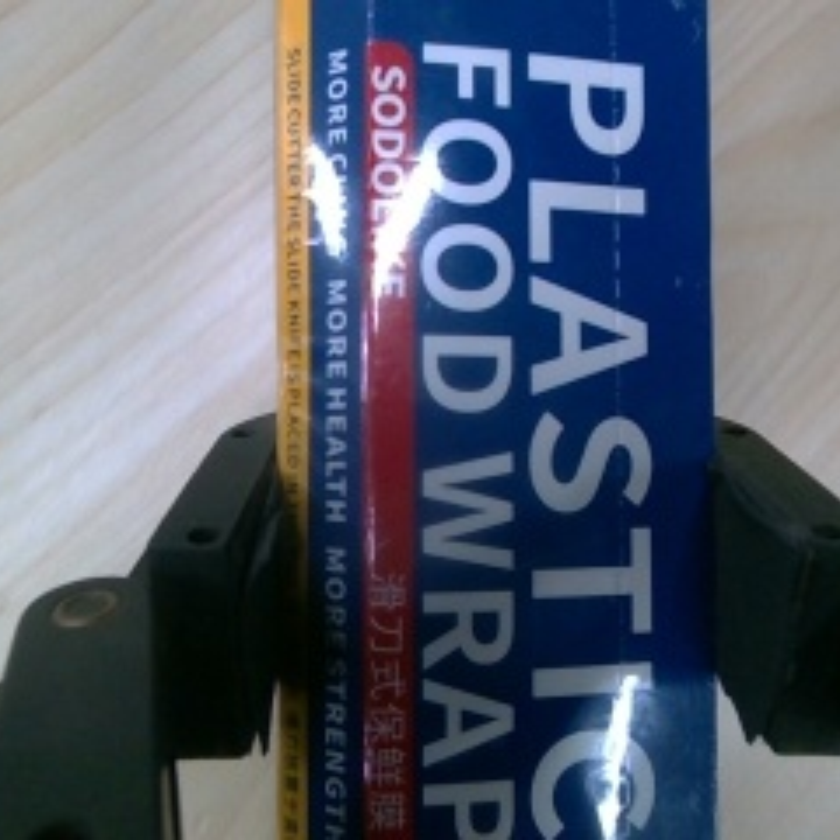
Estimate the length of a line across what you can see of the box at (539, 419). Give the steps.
Real size ≈ 5.0 cm
Endpoints: (281, 419), (708, 419)
Size in the image = 708 - 281 = 427 px
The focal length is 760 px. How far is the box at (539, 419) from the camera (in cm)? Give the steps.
Depth = focal length · real size / size in the image = 760 · 5.0 / 427 = 8.9 cm
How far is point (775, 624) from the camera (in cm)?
7.5
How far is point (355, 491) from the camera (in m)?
0.09
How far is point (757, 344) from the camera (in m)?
0.15
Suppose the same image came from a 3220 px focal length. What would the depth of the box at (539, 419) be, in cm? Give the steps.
Depth = focal length · real size / size in the image = 3220 · 5.0 / 427 = 37.7 cm
